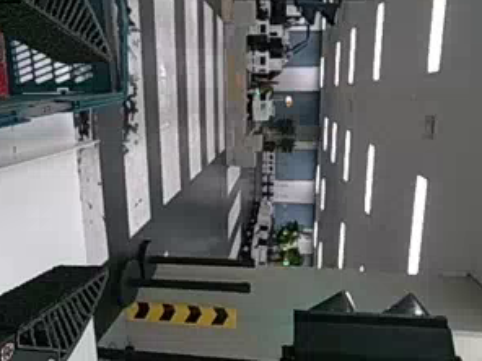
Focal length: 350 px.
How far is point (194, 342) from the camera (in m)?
2.498
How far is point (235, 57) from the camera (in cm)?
688.6
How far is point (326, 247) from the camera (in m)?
10.768
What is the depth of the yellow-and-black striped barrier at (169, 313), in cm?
252.5
